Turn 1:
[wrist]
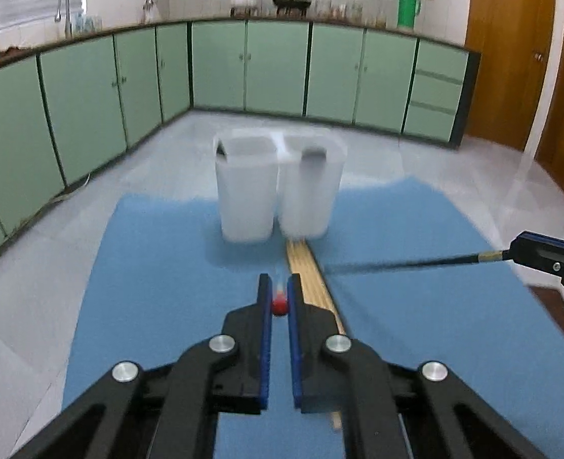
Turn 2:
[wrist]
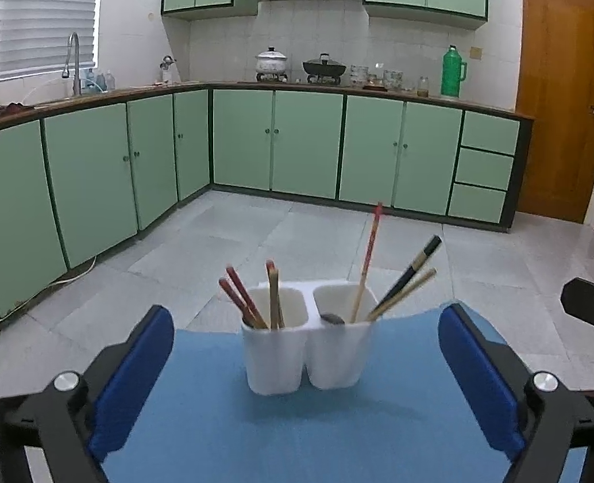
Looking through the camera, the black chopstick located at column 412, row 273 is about 13 inches away.
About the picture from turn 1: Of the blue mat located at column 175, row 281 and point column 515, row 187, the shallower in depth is the blue mat located at column 175, row 281.
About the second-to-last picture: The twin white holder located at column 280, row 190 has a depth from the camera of 14 inches.
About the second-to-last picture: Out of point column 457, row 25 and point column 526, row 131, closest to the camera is point column 457, row 25.
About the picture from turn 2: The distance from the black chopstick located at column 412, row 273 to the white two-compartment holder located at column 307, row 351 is 6 inches.
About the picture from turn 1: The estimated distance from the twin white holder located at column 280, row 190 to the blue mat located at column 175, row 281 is 6 inches.
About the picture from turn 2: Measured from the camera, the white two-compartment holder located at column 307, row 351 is 15 inches away.
